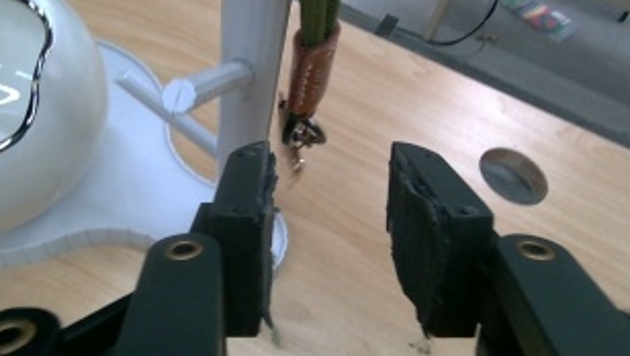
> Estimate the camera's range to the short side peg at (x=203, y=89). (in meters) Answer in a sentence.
It's roughly 0.092 m from the lens.
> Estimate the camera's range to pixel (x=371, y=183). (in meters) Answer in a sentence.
It's roughly 0.292 m from the lens.
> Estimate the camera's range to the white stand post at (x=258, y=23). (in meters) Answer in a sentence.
It's roughly 0.122 m from the lens.
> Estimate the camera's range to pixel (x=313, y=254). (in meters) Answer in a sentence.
It's roughly 0.255 m from the lens.
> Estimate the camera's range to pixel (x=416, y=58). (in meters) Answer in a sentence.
It's roughly 0.379 m from the lens.
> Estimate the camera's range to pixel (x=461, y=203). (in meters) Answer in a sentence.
It's roughly 0.079 m from the lens.
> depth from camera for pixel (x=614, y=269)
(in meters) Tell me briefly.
0.289 m, roughly.
